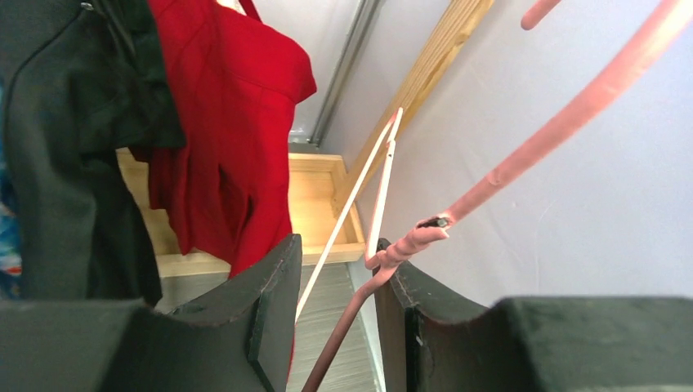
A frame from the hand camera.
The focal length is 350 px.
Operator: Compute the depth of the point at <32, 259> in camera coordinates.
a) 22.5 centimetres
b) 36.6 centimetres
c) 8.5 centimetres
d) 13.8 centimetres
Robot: a) 22.5 centimetres
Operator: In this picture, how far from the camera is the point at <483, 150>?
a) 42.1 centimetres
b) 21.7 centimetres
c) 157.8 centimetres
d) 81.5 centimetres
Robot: a) 42.1 centimetres
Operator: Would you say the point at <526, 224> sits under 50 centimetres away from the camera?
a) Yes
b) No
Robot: a) Yes
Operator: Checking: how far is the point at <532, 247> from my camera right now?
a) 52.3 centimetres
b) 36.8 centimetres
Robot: b) 36.8 centimetres
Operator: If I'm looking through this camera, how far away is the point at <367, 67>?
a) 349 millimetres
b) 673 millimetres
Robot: b) 673 millimetres
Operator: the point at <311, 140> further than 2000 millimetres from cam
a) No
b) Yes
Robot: a) No
